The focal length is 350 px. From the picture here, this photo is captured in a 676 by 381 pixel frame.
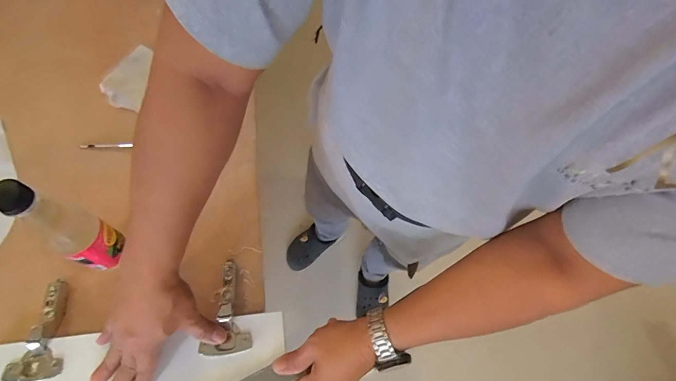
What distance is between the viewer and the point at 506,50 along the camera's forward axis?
0.661 ft

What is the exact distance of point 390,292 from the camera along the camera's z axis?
1183 millimetres

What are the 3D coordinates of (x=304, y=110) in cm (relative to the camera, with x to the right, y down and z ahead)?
(-10.7, -25.7, 113.5)

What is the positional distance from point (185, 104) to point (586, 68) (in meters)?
0.264

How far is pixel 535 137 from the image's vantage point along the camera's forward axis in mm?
205

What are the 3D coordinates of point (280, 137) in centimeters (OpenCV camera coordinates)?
(-18.0, -16.5, 111.0)

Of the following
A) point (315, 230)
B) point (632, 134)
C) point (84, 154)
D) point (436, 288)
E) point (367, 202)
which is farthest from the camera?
point (315, 230)

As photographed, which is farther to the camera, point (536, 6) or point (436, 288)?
point (436, 288)

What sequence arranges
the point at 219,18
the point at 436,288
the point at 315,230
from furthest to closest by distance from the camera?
the point at 315,230
the point at 436,288
the point at 219,18

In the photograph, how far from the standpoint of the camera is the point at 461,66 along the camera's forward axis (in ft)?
0.730

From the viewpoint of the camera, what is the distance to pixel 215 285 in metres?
0.503

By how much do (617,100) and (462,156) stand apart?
111mm

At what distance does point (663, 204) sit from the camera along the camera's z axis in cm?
21.4

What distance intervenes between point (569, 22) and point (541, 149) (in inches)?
2.63

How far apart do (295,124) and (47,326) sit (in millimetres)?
822

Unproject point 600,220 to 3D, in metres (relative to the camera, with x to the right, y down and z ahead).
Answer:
(0.190, 0.022, 0.256)

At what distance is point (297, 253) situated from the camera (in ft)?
4.114

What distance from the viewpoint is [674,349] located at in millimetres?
1252

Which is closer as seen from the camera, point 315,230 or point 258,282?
point 258,282

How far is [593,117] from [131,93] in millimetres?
680

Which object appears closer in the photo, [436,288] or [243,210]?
[436,288]

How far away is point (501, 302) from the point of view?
0.332 meters

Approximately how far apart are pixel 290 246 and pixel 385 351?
3.085 ft
